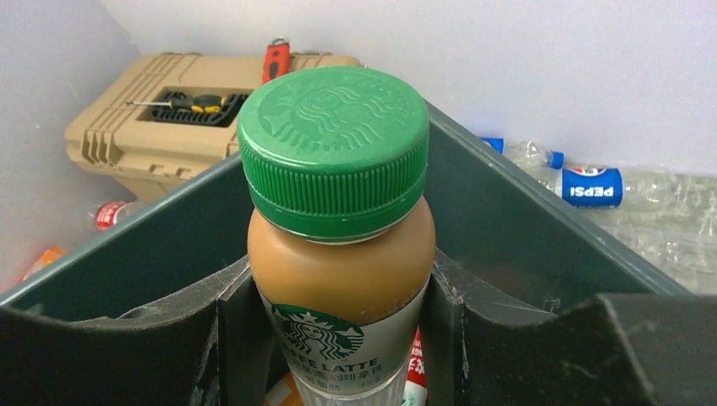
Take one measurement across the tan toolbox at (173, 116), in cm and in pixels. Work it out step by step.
Real size ≈ 26.2 cm
Edges: (113, 176), (236, 56)
Apparent size = sqrt((236 - 113)^2 + (176 - 56)^2) = 172 px
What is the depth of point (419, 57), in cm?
55.0
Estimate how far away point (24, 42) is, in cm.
56.8
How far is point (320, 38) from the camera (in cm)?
57.9
